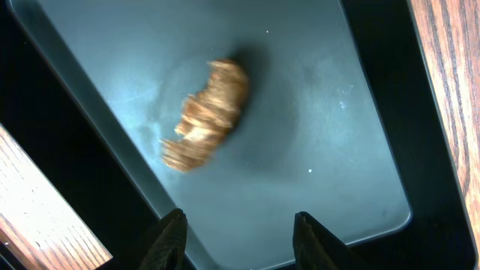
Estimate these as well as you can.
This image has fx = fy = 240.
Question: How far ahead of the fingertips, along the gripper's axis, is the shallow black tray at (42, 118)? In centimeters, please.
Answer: 6.0

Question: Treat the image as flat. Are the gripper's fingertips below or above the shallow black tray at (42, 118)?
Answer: below

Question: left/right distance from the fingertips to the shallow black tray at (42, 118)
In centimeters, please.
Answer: left: 11.5

